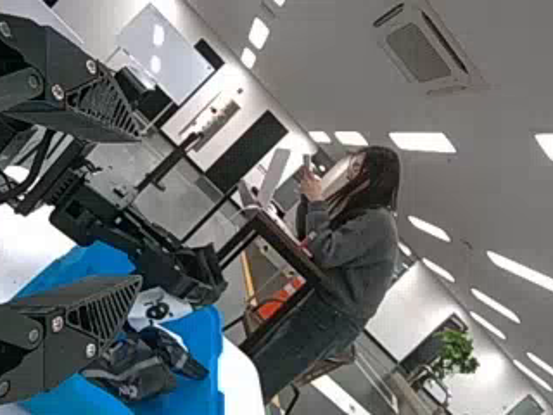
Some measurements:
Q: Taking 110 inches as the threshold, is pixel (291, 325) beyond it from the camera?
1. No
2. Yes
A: 1
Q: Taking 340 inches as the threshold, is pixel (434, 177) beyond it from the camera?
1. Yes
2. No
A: 2
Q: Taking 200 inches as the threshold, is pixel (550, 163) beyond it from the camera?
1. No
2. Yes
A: 1
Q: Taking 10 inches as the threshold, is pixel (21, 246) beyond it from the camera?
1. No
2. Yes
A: 2
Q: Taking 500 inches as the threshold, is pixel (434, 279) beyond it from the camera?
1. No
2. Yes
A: 1
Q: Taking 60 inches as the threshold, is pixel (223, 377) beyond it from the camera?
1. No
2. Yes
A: 1
